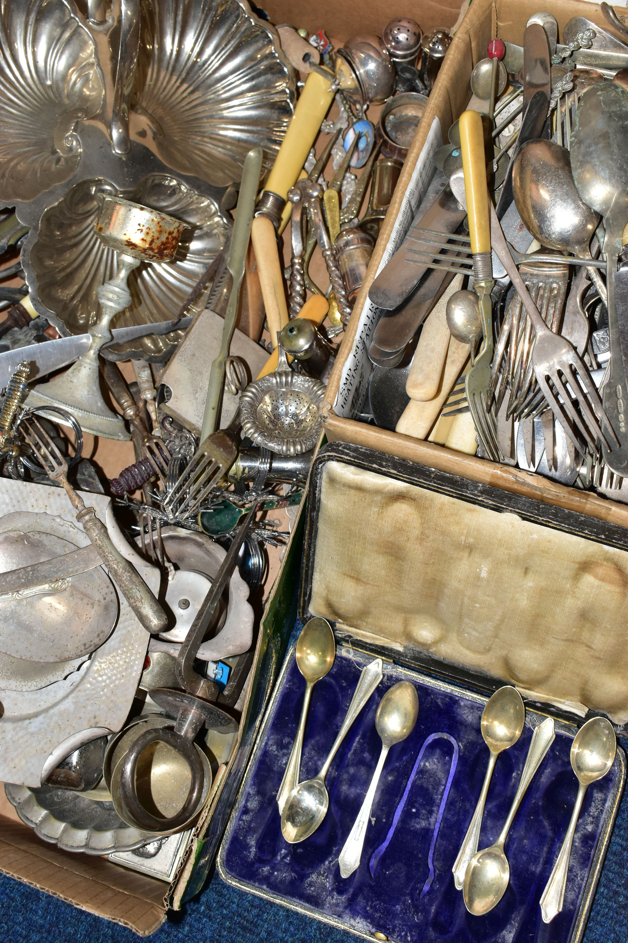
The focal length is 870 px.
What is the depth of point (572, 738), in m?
0.46
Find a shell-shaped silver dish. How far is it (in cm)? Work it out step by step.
Location: (96, 262)
Endpoints: (36, 273), (224, 236)
Size in pixels = sqrt((224 - 36)**2 + (273 - 236)**2) = 192 px
Real size ~ 12.0 cm
Depth = focal length * real size / size in pixels = 870 * 12.0 / 192 = 54.4 cm
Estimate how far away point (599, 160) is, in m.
0.43
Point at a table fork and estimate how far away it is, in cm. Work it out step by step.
Location: (479, 275)
Endpoints: (474, 111), (493, 459)
Size in pixels = sqrt((493 - 474)**2 + (459 - 111)**2) = 349 px
Real size ~ 16.9 cm
Depth = focal length * real size / size in pixels = 870 * 16.9 / 349 = 42.1 cm
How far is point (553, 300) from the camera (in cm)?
42.3
